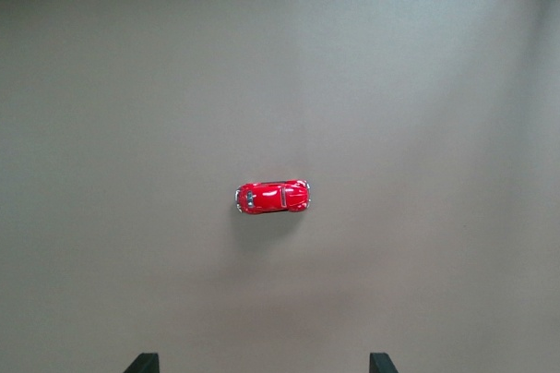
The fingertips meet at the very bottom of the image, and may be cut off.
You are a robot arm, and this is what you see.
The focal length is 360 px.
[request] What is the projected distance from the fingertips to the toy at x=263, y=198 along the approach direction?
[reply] 362 millimetres
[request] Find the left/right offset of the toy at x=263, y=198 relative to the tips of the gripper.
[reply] 26 millimetres left
